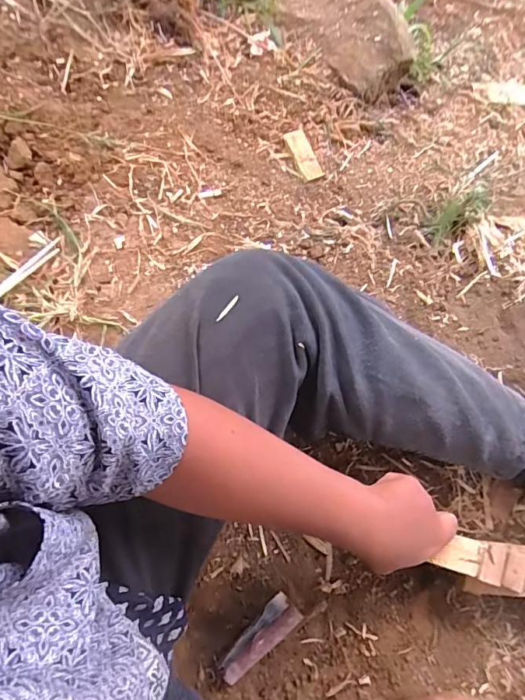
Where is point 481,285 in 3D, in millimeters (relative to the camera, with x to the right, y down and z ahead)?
(365, -107, 731)

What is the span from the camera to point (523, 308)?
73.0 centimetres

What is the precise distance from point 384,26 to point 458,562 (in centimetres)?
93.2

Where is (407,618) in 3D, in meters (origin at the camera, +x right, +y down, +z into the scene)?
(0.169, 0.314, 0.503)

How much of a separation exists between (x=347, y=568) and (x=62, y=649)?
35.0cm

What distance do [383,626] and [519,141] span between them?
1.093 metres

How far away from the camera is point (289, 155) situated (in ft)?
2.499

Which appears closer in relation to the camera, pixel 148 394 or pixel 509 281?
pixel 148 394

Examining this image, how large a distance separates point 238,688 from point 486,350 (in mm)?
572

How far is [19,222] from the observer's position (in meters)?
0.560

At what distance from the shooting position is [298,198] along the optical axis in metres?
0.734

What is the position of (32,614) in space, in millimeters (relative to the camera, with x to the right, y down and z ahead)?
(-133, 153, 250)

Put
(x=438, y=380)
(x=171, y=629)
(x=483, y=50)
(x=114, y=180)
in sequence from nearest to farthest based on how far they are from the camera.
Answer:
(x=171, y=629)
(x=438, y=380)
(x=114, y=180)
(x=483, y=50)

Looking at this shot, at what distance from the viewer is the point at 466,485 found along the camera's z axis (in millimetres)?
548

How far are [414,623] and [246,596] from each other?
198mm

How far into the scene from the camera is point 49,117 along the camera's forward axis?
0.636 metres

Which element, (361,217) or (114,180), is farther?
(361,217)

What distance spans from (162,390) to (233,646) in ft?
1.177

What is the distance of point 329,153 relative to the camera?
2.588ft

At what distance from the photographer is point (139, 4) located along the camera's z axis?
76.7cm

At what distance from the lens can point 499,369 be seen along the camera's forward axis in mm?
666

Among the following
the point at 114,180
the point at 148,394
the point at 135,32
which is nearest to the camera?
the point at 148,394

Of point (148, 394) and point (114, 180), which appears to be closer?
point (148, 394)
